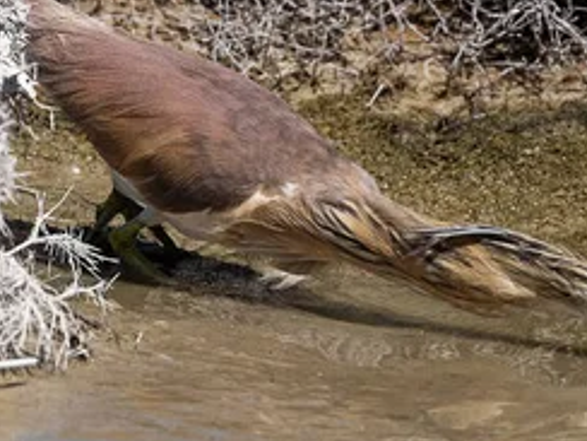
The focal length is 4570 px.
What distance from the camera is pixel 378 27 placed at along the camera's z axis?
57.4ft

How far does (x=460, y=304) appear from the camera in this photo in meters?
13.7

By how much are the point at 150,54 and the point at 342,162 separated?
83cm

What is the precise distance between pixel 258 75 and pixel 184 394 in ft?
18.2

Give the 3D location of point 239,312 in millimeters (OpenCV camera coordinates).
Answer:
(-162, 274, 13705)

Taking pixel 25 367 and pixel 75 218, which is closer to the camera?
pixel 25 367

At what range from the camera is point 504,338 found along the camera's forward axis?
44.3 feet

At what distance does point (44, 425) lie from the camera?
36.2ft

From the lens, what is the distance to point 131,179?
1409 centimetres

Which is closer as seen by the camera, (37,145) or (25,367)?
(25,367)

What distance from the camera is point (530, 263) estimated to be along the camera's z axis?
13.4 metres

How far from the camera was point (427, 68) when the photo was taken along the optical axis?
1716 cm

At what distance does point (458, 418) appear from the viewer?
1166 centimetres

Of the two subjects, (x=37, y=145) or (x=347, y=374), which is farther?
(x=37, y=145)

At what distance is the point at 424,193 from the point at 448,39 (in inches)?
68.6

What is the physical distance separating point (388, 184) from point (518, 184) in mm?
453

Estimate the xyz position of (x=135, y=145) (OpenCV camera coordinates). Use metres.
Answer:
(-0.48, -0.23, 13.97)

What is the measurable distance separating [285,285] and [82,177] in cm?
208

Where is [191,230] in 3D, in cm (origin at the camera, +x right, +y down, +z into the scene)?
(-31, 3, 1405)

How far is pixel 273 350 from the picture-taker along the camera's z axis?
12811mm

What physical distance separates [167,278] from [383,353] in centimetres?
161
